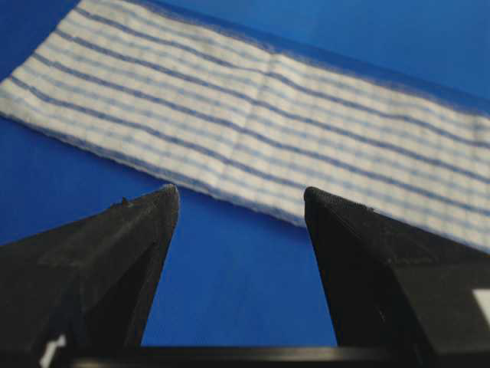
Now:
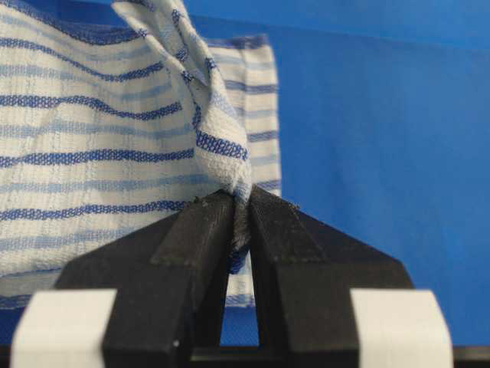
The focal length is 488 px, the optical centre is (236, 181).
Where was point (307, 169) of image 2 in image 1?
out of view
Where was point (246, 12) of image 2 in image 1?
out of view
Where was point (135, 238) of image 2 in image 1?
on the gripper
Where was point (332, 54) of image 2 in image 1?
out of view
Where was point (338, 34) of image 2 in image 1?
out of view
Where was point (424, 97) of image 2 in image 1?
out of view
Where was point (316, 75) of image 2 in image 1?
out of view
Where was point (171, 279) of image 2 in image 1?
on the gripper
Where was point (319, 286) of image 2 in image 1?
on the gripper
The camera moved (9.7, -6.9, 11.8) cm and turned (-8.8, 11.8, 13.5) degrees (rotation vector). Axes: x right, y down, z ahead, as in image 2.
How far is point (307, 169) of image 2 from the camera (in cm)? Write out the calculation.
In image 1: out of view, so can't triangulate
Depth by eye ≈ 24.3 cm
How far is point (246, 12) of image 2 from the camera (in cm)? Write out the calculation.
In image 1: out of view, so can't triangulate
Depth by eye ≈ 27.2 cm
